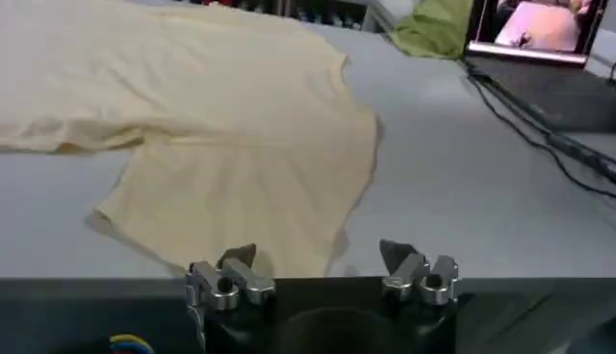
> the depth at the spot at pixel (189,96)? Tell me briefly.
About 372 millimetres.
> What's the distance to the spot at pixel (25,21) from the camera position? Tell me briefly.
Looks like 434 millimetres.
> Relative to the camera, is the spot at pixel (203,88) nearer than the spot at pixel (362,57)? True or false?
True
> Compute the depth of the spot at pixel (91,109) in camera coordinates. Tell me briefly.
320 millimetres, roughly.
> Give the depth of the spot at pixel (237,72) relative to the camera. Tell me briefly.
438 millimetres from the camera.
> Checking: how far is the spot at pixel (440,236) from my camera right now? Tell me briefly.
278 millimetres, roughly.
